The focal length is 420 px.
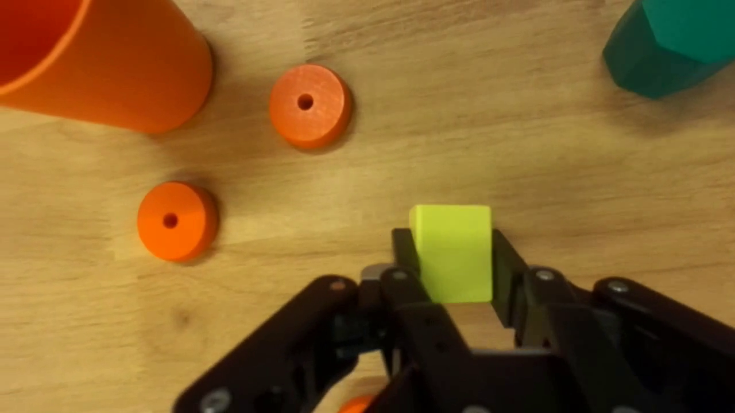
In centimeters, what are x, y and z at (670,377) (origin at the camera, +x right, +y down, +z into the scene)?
(7.5, 4.2, 10.5)

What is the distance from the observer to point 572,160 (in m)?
0.174

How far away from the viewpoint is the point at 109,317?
20.6cm

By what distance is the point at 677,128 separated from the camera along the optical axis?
167mm

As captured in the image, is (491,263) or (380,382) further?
(380,382)

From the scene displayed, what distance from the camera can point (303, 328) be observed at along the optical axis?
0.101m

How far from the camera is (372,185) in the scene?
7.38 inches

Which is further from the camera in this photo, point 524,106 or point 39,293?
point 39,293

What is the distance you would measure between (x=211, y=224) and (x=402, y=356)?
12.8 cm

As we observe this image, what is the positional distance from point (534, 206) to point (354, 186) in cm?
7.7

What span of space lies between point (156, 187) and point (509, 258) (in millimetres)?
157

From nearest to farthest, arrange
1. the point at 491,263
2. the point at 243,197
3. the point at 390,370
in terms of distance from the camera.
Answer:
the point at 390,370 < the point at 491,263 < the point at 243,197

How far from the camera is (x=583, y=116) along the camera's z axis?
0.571 ft

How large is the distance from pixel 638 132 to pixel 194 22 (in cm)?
20.8

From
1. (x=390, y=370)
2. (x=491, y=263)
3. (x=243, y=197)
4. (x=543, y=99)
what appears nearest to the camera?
(x=390, y=370)

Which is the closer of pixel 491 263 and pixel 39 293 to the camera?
pixel 491 263

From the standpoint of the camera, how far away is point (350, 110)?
189mm

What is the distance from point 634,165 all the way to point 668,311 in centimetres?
8.0

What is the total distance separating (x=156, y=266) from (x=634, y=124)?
0.221 meters

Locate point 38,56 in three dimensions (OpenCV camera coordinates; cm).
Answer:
(-13.9, -6.4, 17.6)

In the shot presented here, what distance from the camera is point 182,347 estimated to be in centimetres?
19.8

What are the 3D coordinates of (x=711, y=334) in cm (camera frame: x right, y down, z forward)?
(8.1, 3.0, 9.9)

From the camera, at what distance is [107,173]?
21.2cm
